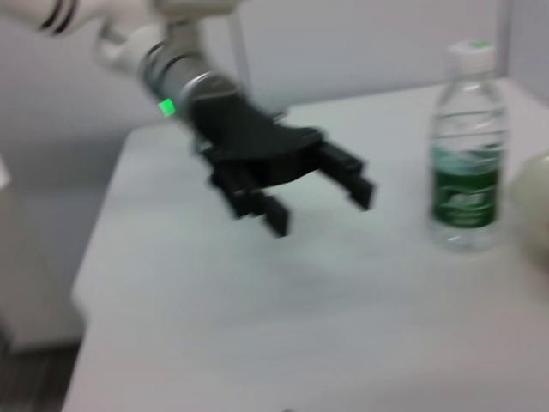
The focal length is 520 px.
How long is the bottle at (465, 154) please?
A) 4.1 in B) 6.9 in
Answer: B)
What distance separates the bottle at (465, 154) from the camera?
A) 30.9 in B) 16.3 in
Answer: B)
